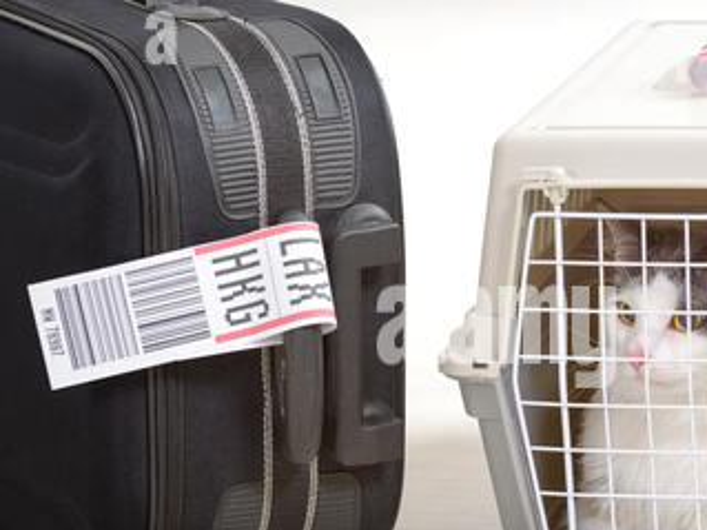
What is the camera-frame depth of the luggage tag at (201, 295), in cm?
177.5
